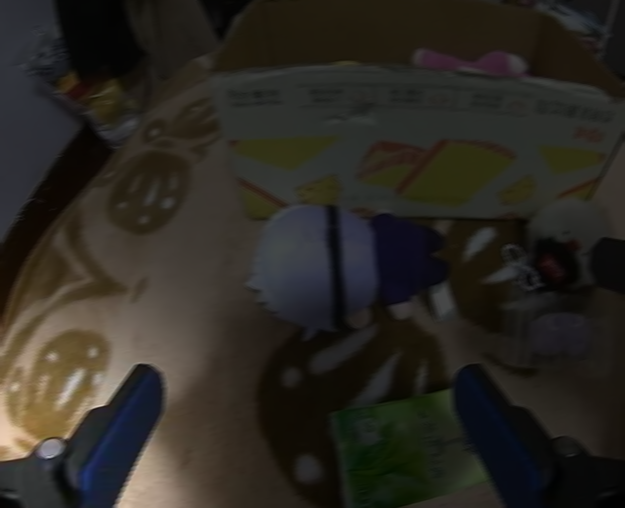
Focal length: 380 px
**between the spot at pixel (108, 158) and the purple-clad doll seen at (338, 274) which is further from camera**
the spot at pixel (108, 158)

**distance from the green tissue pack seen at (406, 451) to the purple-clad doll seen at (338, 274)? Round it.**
9 cm

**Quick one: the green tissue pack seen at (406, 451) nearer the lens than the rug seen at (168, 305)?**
yes

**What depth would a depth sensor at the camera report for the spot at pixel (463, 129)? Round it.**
18 cm

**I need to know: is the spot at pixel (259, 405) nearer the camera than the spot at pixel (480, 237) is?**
yes

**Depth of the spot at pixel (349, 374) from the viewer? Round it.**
20 cm

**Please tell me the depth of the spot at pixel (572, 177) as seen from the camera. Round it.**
20 cm

